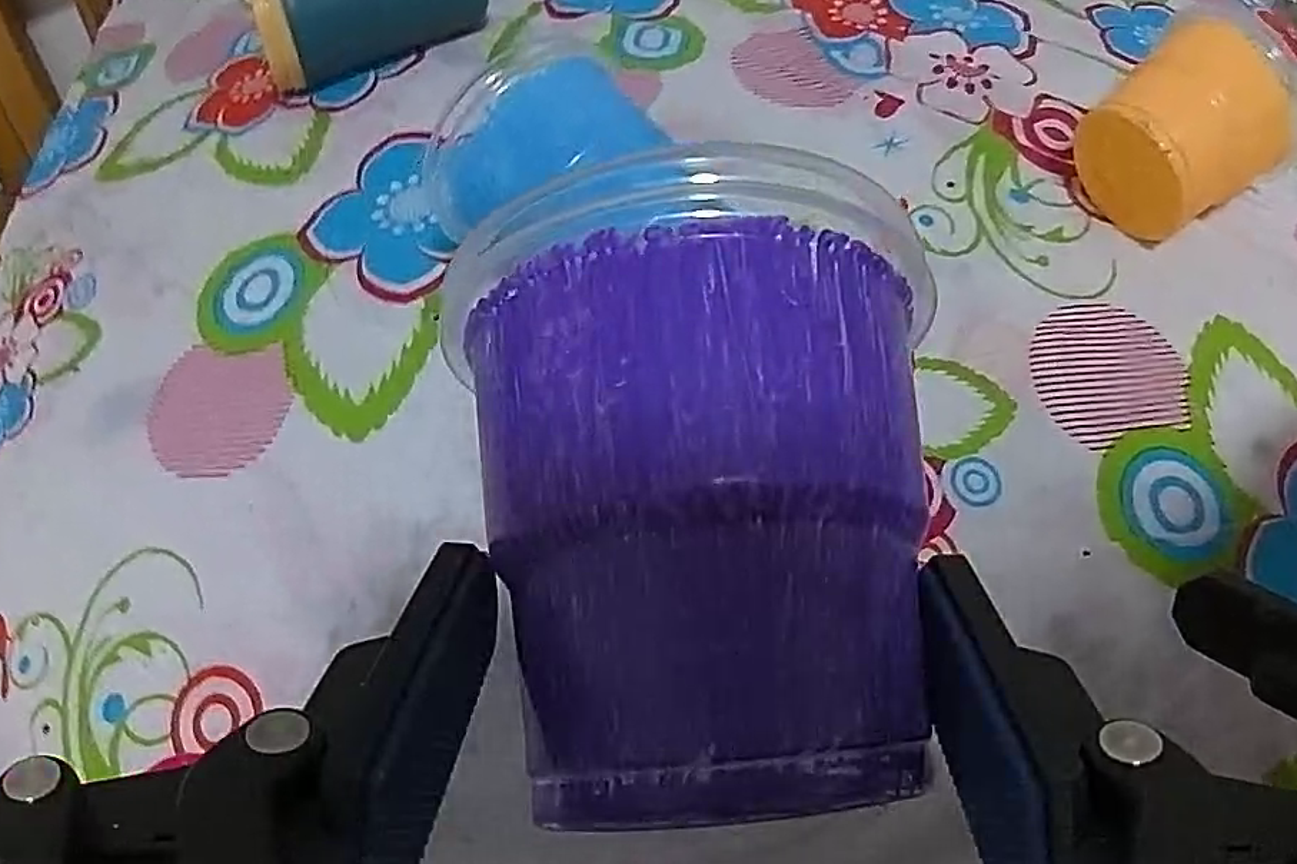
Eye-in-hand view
Q1. With the gripper opened to 10 cm, will the raised purple cup fit between the fingers?
A1. yep

Q2. camera to the raised purple cup distance pls
A2. It's 9.6 cm away.

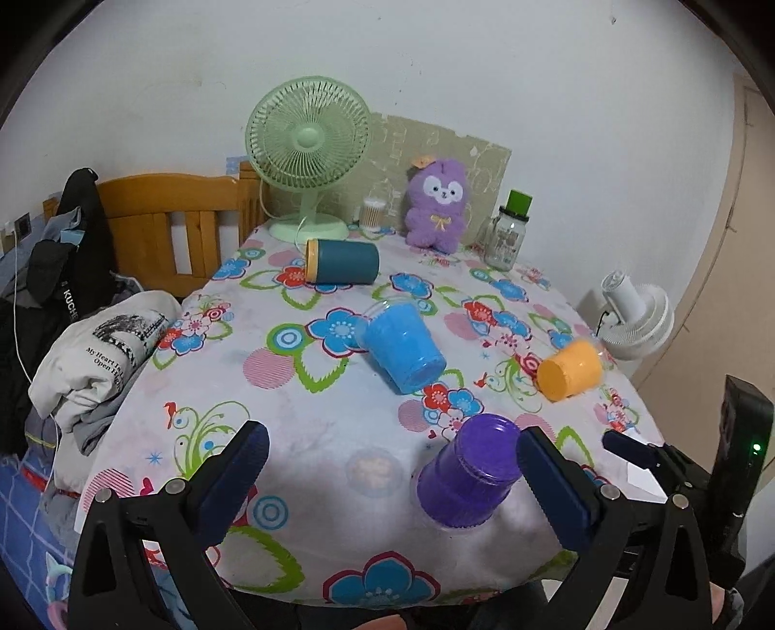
Q3. With the gripper opened to 10 cm, will the blue cup seen at (402, 347) fit between the fingers?
A3. yep

Q4. camera to the blue cup seen at (402, 347) distance pls
A4. It's 27.8 cm away.

